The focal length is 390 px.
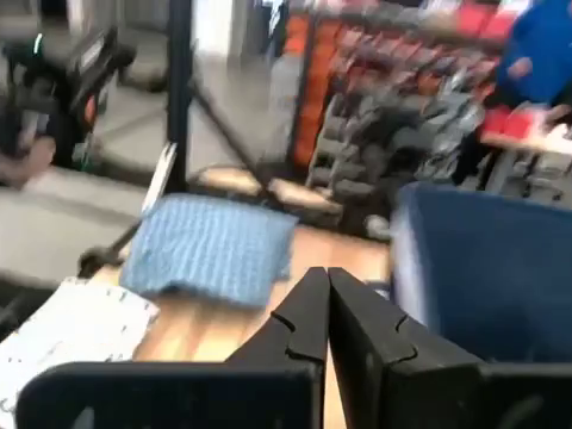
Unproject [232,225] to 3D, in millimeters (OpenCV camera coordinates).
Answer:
(-83, 18, 602)

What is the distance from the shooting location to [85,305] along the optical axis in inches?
16.66

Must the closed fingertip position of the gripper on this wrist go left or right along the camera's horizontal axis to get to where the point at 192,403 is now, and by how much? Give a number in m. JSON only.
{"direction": "left", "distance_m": 0.019}

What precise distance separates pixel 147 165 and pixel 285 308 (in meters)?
0.82

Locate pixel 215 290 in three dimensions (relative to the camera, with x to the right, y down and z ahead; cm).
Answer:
(-9.0, 9.6, 48.7)

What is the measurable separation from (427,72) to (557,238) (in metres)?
1.88

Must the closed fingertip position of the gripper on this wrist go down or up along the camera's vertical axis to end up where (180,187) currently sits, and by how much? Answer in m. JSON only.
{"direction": "up", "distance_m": 0.071}

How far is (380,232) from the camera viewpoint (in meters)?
0.71

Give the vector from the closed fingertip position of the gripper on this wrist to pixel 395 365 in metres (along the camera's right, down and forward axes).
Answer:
(0.006, 0.003, -0.052)

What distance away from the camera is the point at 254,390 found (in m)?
0.04

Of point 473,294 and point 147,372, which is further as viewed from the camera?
point 473,294

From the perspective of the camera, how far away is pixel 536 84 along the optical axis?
6.221 ft

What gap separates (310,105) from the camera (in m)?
2.44

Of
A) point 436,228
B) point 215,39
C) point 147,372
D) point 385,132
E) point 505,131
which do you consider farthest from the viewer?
point 215,39

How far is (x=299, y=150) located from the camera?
2.58 m

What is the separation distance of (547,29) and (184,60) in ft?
6.41

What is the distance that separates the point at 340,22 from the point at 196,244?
76.69 inches

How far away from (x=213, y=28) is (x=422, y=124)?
14.837 feet

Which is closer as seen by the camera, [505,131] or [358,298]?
[358,298]

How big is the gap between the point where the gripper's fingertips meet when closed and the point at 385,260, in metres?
0.59

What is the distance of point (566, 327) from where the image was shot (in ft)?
1.18

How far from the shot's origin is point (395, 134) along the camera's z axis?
0.53 metres

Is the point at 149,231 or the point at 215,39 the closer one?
the point at 149,231

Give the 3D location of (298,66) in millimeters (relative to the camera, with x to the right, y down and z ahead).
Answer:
(79, -945, 2456)

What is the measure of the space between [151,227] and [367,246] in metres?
0.38

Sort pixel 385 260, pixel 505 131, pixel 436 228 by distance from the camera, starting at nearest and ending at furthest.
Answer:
pixel 436 228 → pixel 385 260 → pixel 505 131

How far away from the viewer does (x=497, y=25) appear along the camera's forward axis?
1.75 meters
